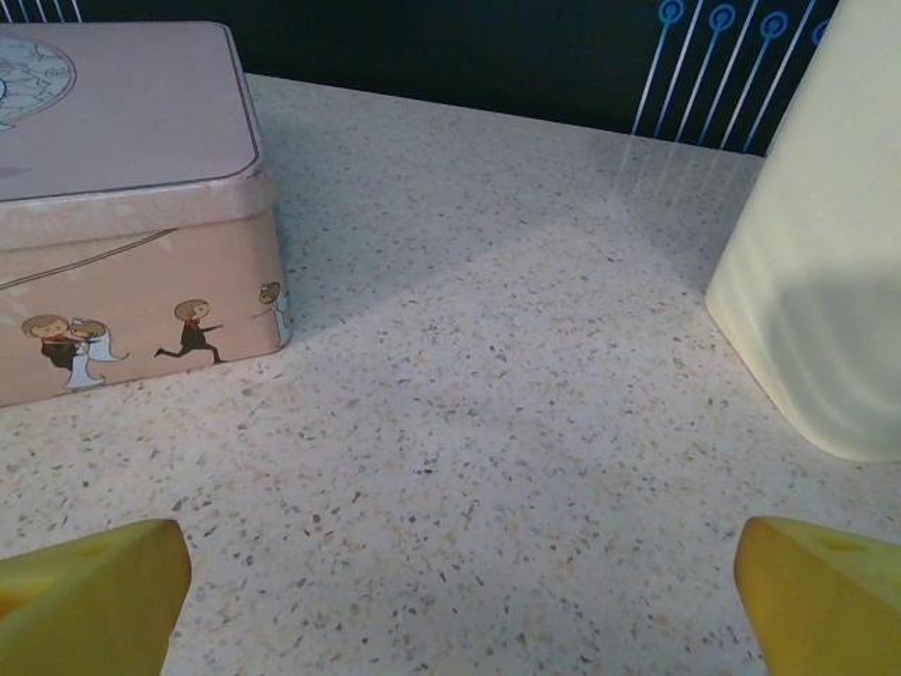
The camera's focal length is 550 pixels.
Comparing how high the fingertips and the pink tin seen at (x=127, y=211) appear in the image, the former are lower.
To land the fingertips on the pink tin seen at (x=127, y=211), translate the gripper 106 millimetres to the left, 33 millimetres up and 107 millimetres forward.
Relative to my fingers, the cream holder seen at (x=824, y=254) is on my right.
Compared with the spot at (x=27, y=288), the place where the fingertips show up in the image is lower.
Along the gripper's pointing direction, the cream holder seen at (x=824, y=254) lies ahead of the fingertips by 139 millimetres.
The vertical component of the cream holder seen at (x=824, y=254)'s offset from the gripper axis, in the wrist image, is 9 millimetres up.
